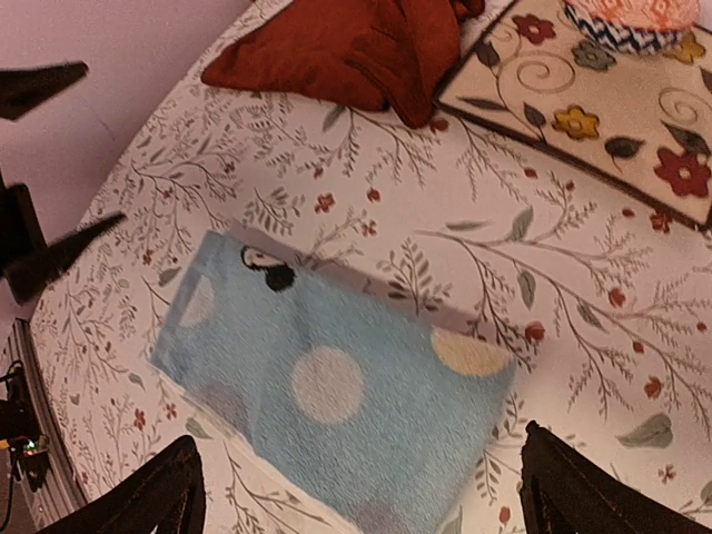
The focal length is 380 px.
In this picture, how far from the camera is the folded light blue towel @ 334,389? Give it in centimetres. 20.8 centimetres
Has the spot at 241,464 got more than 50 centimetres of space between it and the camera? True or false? false
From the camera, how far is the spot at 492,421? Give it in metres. 0.165 metres
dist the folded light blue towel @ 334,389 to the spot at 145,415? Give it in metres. 0.196 metres
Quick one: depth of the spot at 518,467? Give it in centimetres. 16.8 centimetres
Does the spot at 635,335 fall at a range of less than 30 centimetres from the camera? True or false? true
